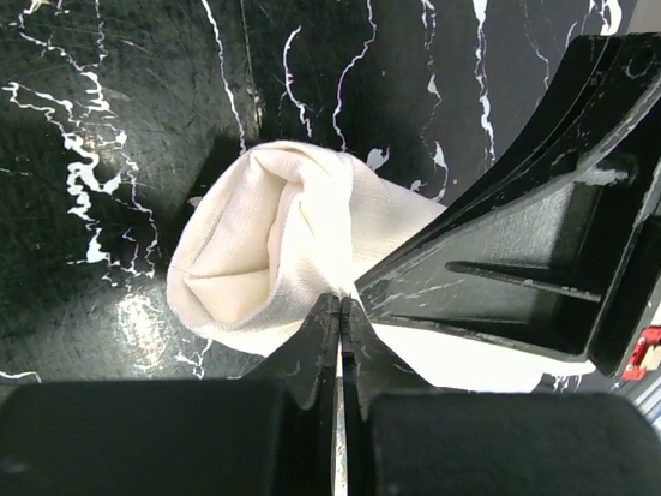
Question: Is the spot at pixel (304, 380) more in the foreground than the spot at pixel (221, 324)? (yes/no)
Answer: Yes.

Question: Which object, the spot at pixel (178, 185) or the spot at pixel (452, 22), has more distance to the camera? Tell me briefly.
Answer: The spot at pixel (452, 22), by depth.

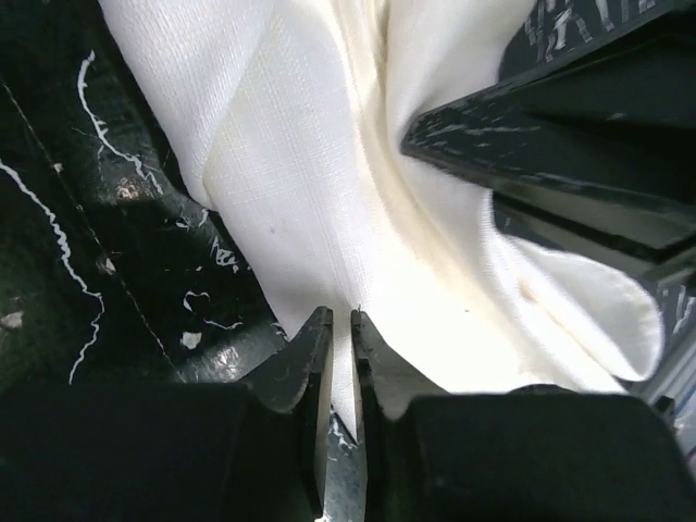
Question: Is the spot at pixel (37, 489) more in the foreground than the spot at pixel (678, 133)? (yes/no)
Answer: Yes.

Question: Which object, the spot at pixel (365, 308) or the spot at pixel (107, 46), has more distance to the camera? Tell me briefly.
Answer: The spot at pixel (365, 308), by depth.

